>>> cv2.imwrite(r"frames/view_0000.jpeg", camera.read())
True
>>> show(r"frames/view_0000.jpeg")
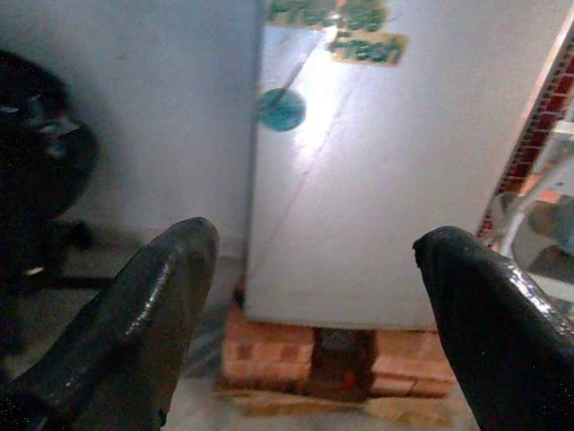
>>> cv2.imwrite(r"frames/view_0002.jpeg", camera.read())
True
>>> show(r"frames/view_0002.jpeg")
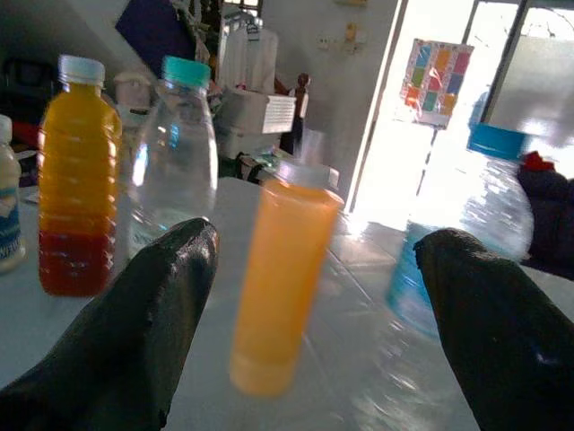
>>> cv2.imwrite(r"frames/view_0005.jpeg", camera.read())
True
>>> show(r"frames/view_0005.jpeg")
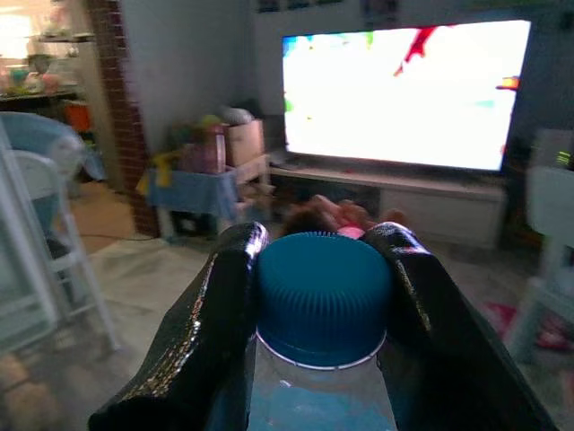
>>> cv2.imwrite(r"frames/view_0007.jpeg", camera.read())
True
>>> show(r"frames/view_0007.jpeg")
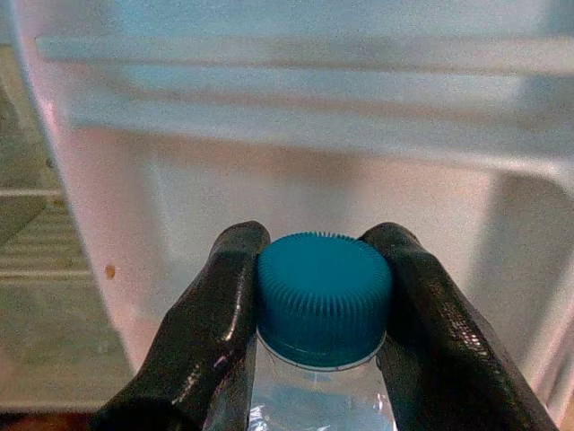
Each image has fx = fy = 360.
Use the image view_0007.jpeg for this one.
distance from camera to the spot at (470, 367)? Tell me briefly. Somewhere near 2.2 inches.
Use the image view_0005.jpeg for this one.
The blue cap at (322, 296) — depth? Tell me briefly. About 2.7 inches from the camera.
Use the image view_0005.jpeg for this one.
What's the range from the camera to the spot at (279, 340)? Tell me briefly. Depth: 2.9 inches.
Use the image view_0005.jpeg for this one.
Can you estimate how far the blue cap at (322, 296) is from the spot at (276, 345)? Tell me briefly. 0.6 inches
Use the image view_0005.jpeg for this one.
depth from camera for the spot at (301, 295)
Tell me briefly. About 2.7 inches.
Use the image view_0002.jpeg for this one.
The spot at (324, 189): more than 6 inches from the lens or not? Yes.
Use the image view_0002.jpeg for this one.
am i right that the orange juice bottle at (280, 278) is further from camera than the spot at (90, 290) No.
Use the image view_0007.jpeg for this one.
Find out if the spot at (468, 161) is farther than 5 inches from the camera Yes.
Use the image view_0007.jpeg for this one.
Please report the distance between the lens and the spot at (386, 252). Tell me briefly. That's 3.2 inches.
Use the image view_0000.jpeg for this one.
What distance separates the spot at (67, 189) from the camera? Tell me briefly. Around 33.3 inches.
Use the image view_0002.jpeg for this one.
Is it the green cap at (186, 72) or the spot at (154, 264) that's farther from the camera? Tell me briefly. Looks like the green cap at (186, 72).
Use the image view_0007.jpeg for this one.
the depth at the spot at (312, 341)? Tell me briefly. Depth: 2.7 inches.
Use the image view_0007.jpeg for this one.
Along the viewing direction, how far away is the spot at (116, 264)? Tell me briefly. Roughly 13.2 inches from the viewpoint.
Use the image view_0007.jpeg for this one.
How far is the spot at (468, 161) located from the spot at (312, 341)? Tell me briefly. It's about 6.2 inches.
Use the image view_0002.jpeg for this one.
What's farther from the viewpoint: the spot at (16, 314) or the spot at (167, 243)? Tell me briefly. My answer is the spot at (16, 314).
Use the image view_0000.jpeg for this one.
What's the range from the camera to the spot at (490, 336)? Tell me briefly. Close to 2.7 inches.
